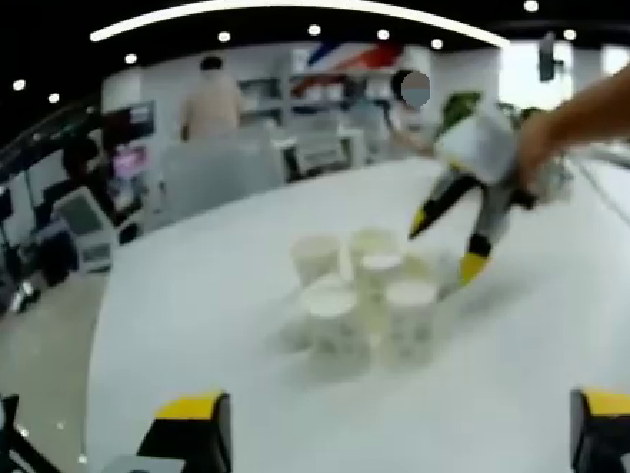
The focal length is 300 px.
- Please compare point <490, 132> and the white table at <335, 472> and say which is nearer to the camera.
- The white table at <335, 472>
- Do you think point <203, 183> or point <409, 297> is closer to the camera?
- Point <409, 297>
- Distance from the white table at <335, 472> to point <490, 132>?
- 341 millimeters
